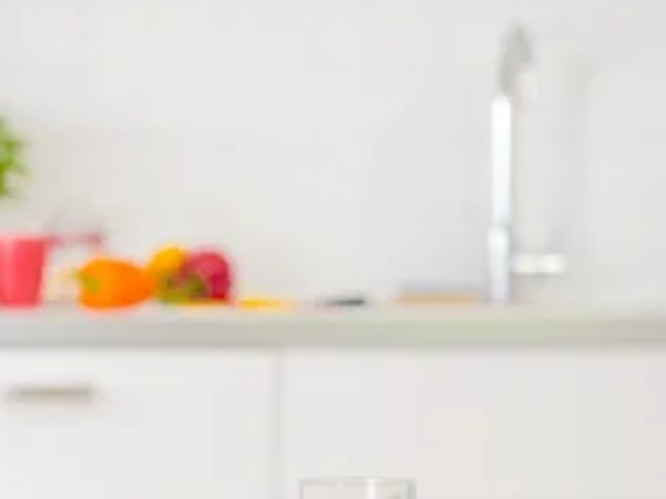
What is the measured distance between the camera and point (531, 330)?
11.1 feet

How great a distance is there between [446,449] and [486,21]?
925 millimetres

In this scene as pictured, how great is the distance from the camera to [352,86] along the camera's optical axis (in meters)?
4.04

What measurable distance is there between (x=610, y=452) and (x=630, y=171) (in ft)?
2.56

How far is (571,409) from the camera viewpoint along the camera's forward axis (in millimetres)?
3396

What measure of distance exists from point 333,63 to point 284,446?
874 mm

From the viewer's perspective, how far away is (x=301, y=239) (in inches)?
159

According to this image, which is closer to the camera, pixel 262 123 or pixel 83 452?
pixel 83 452

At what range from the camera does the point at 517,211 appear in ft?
13.2

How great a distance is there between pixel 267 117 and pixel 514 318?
0.80 meters

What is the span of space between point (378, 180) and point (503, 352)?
704mm

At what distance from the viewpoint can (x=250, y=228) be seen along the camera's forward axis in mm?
4022

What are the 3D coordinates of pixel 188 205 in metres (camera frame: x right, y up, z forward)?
(-0.23, 0.07, 4.02)

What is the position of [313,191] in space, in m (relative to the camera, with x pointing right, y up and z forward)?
(-0.03, 0.09, 4.03)

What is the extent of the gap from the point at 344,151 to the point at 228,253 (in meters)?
0.25

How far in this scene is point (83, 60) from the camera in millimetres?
4034

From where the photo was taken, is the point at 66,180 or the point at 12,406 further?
the point at 66,180

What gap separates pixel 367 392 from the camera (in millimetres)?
3395

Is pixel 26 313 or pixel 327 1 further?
pixel 327 1

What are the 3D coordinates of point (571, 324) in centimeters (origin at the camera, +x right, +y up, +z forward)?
(32, -10, 338)

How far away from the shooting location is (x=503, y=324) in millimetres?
3389
